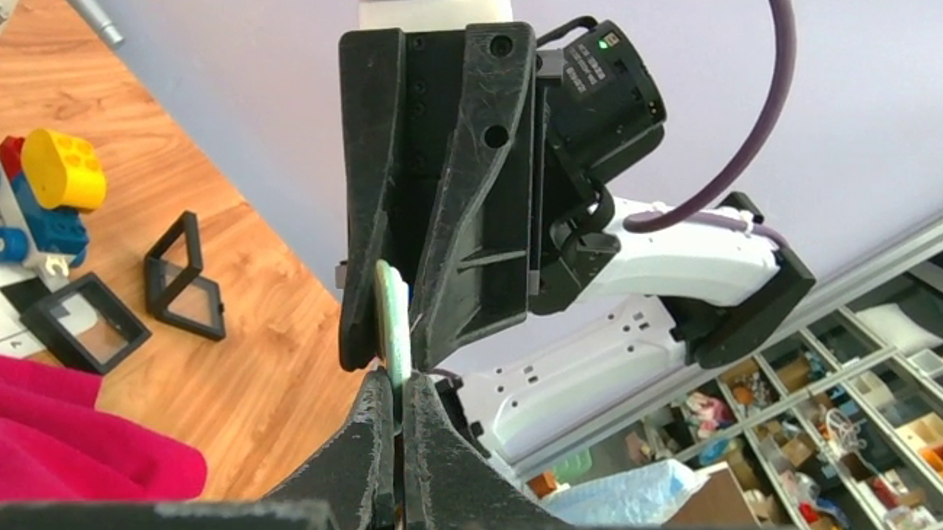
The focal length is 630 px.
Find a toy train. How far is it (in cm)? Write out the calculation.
Location: (42, 176)
Edges: (11, 262), (49, 129)
Size in pixels = sqrt((49 - 11)^2 + (262 - 129)^2) = 138 px
Actual size: about 9.9 cm
Depth = focal length * actual size / size in pixels = 630 * 9.9 / 138 = 45.2 cm
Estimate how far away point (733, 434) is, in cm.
488.0
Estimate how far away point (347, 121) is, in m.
0.205
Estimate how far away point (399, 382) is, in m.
0.132
